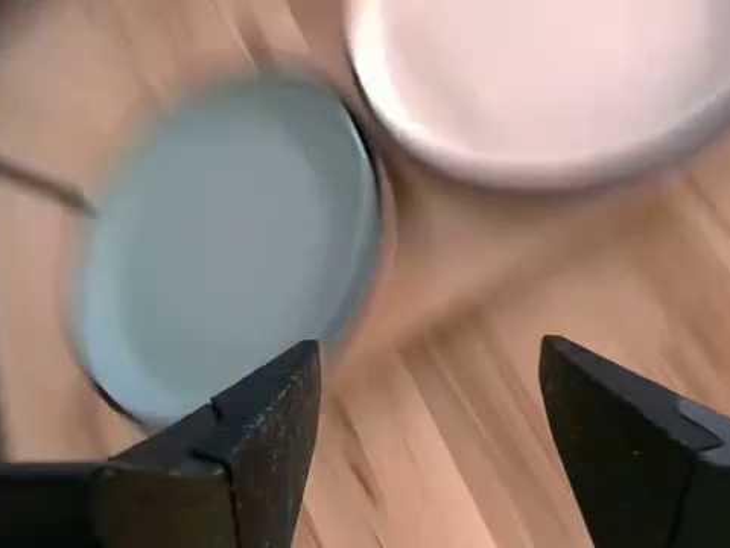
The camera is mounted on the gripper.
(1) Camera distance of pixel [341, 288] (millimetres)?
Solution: 224 millimetres
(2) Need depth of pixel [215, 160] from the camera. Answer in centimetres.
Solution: 28.7 centimetres
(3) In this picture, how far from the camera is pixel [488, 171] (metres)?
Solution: 0.202 metres
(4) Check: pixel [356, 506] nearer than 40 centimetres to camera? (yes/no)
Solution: yes
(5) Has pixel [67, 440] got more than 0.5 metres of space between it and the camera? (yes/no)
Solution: no
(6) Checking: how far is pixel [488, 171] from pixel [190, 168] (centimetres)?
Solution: 17.7 centimetres
